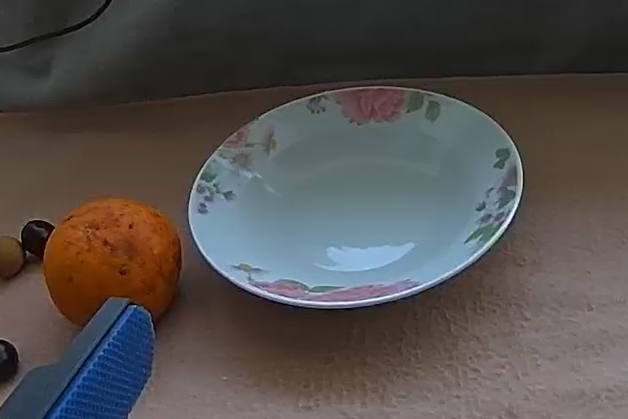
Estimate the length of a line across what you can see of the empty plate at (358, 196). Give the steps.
Physical size ≈ 18.0 cm
Edges: (189, 197), (522, 197)
Size in the image = 522 - 189 = 333 px
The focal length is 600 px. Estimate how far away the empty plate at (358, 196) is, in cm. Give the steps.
Depth = focal length · physical size / size in the image = 600 · 18.0 / 333 = 32.4 cm
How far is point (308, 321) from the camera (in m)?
0.277
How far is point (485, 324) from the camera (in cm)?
26.6
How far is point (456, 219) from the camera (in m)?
0.310
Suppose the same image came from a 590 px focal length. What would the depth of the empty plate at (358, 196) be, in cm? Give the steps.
Depth = focal length · physical size / size in the image = 590 · 18.0 / 333 = 31.9 cm
